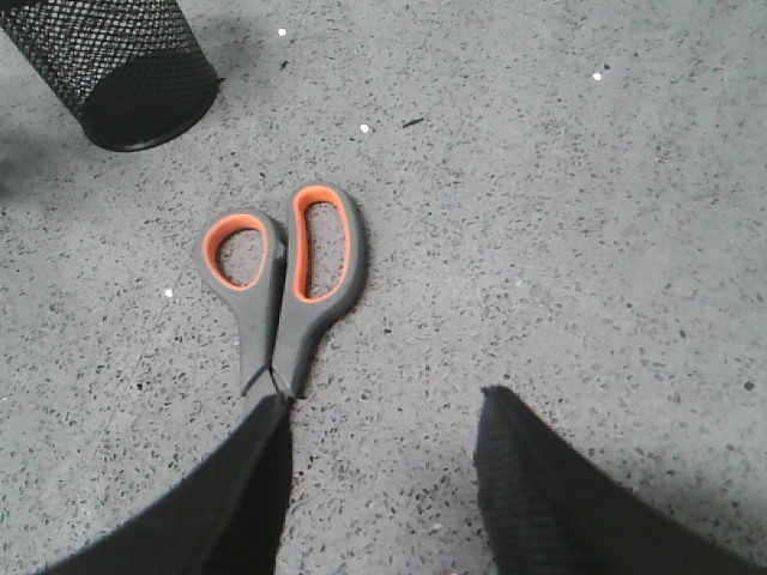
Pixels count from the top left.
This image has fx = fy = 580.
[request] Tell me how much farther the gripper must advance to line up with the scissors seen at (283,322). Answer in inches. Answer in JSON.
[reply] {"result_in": 4.9}
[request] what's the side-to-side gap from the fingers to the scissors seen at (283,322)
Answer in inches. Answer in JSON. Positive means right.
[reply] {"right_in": -1.7}
